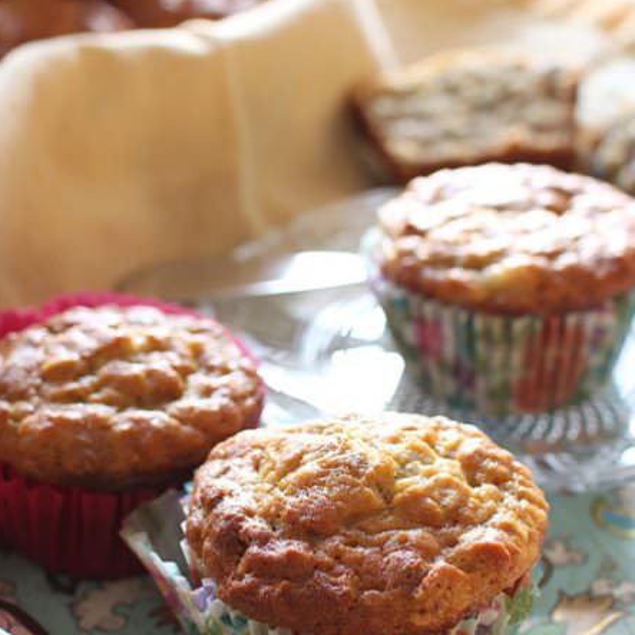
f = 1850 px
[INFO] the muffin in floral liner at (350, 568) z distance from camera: 360 mm
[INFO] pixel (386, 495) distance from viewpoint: 374 mm
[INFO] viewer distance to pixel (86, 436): 409 mm
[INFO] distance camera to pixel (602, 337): 474 mm
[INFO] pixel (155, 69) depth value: 532 mm
